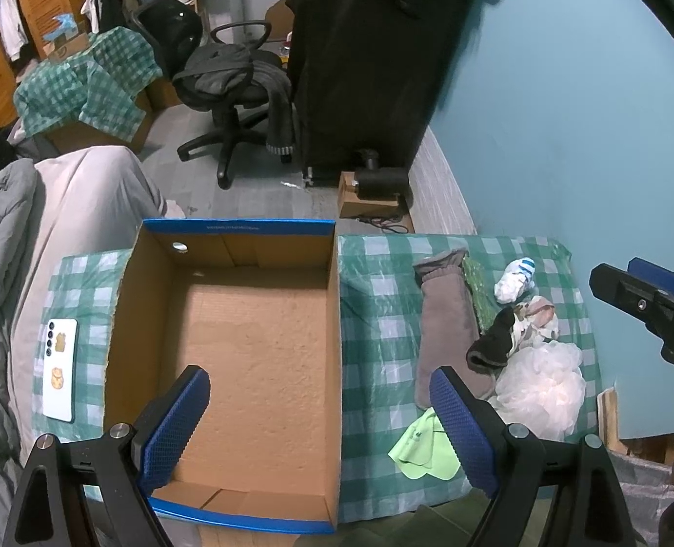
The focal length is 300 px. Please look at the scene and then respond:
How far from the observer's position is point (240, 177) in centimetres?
134.7

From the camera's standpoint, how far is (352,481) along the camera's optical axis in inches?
11.65

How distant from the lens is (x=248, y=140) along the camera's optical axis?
4.415ft

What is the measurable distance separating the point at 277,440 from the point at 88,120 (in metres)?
1.522

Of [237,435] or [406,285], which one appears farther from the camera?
[406,285]

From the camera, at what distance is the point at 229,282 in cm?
38.2

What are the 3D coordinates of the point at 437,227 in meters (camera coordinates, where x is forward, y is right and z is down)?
(1.085, 0.381, -0.177)

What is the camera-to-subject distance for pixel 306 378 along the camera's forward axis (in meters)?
0.344

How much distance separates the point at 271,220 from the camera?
300mm

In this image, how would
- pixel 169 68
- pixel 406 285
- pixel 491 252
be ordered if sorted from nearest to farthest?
pixel 406 285, pixel 491 252, pixel 169 68

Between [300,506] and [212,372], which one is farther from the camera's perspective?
[212,372]

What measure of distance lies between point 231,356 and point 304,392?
100mm

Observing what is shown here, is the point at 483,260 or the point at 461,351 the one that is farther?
the point at 483,260

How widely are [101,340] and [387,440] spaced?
414 millimetres

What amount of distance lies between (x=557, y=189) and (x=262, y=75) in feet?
3.474

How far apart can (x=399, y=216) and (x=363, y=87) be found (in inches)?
24.01

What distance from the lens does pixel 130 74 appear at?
3.538ft

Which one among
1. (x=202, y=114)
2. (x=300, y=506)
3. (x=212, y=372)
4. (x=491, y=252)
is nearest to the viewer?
(x=300, y=506)

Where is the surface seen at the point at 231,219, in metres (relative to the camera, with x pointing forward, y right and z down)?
(0.296, -0.109, -0.057)

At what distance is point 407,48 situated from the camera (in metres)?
0.723

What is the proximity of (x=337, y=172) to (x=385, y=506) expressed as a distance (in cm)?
124.2

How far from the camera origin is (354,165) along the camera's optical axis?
1.241 m

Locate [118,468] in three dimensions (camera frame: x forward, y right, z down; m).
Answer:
(0.047, -0.053, 0.048)
